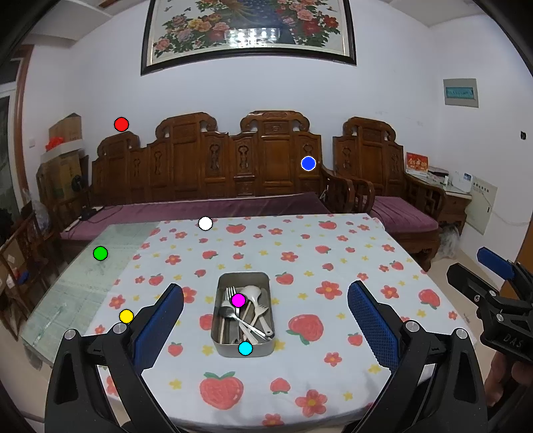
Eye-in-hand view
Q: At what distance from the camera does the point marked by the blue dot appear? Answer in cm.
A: approx. 148.1 centimeters
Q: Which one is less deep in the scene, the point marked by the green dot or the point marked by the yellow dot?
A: the point marked by the yellow dot
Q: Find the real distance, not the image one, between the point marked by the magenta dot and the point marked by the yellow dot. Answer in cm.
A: approx. 30.8 centimeters
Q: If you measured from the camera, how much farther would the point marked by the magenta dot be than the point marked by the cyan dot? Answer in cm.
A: approx. 12.9 centimeters
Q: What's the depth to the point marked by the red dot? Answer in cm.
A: approx. 131.8 centimeters
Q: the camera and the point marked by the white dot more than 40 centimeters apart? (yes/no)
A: yes
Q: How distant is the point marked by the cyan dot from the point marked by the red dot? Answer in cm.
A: approx. 195.4 centimeters
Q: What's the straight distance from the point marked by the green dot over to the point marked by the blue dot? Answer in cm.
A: approx. 144.3 centimeters
